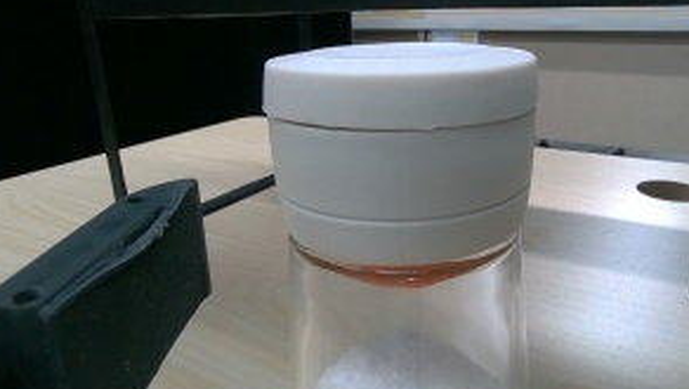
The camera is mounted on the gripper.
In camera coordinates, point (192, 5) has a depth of 0.25 m.
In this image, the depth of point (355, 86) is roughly 0.07 m.
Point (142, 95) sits 1.46 m from the camera.
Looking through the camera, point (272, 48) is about 1.56 m away.
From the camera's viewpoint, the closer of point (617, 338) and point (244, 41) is point (617, 338).
